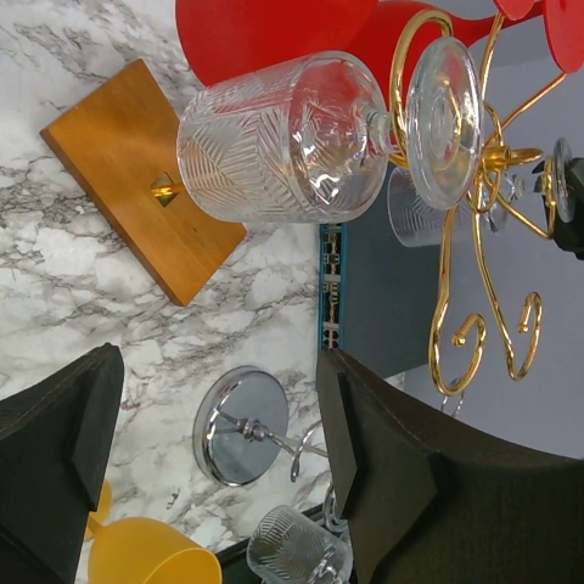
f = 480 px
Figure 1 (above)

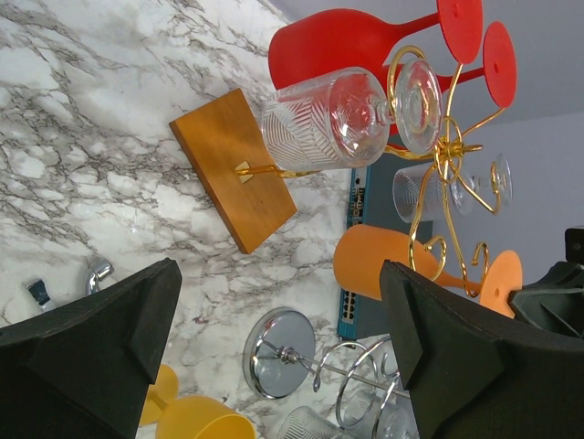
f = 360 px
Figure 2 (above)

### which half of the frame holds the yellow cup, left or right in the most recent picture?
Left.

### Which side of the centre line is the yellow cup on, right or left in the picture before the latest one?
Left.

